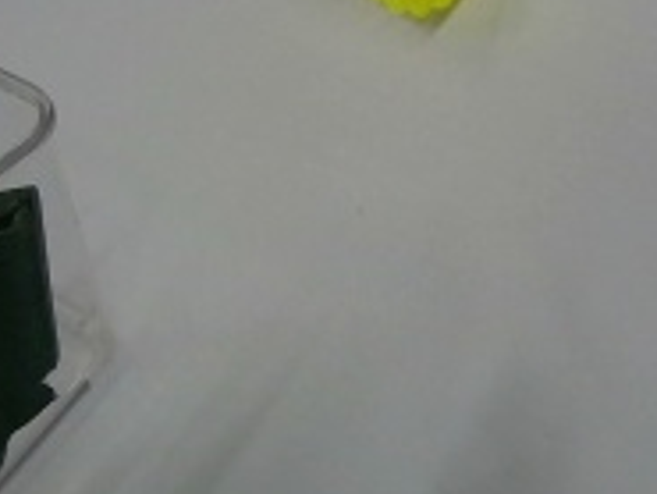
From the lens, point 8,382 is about 8.4 centimeters away.
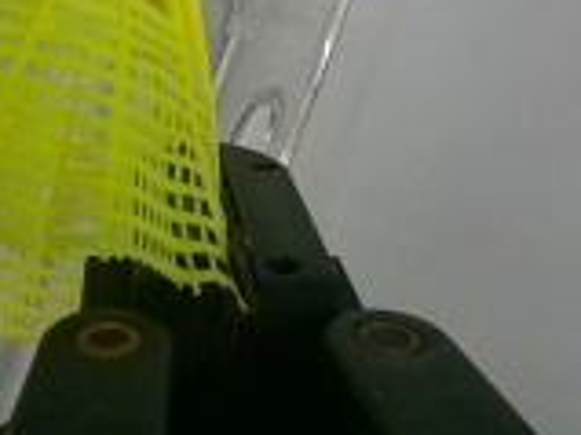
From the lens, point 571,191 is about 23.3 centimeters away.
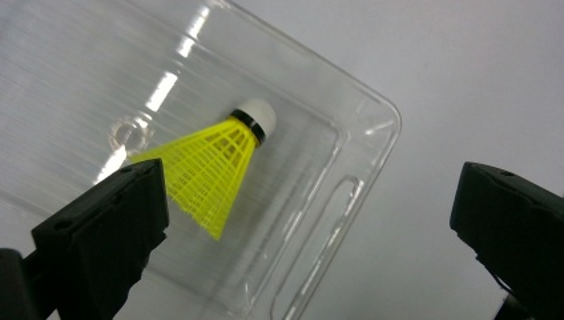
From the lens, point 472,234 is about 8.3 centimeters away.
